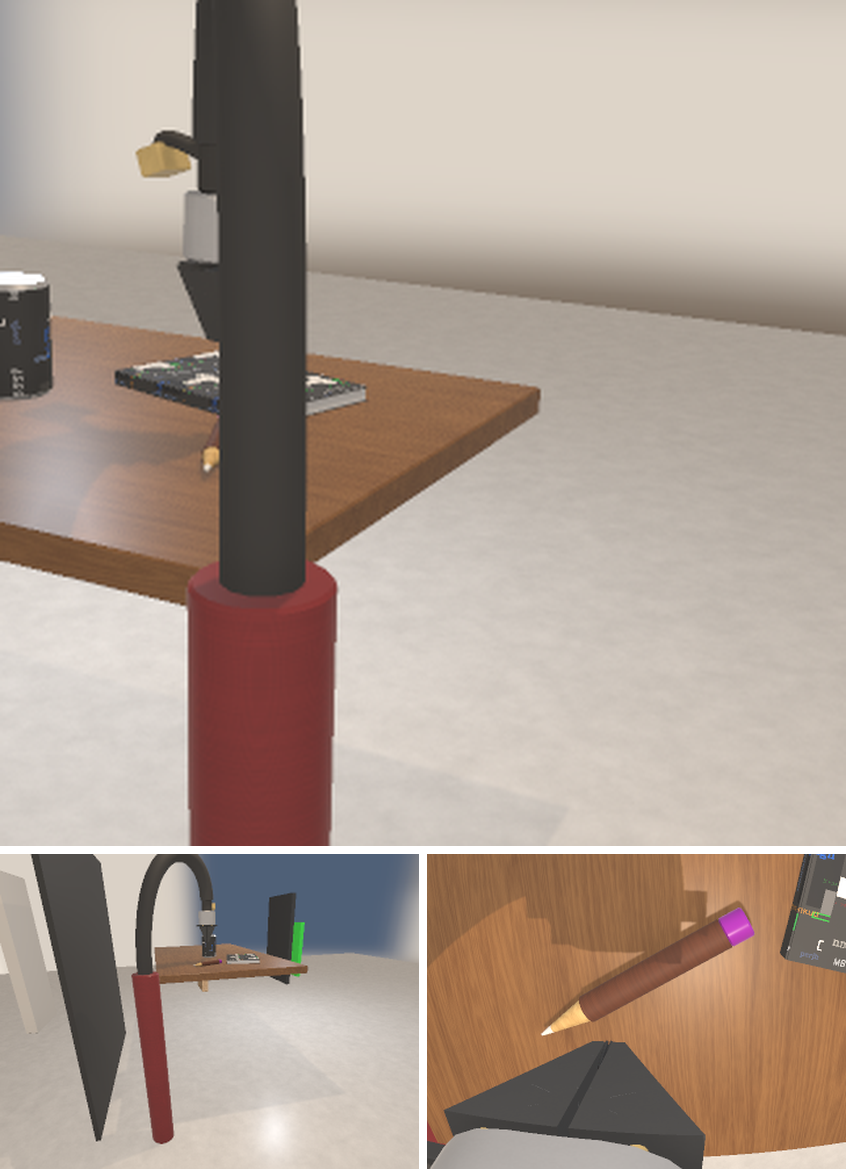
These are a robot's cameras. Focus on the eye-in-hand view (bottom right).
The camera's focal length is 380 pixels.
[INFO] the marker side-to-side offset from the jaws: Right 0.014 m.
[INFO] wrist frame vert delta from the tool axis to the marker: Up 0.007 m.
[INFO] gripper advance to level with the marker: 0.079 m.
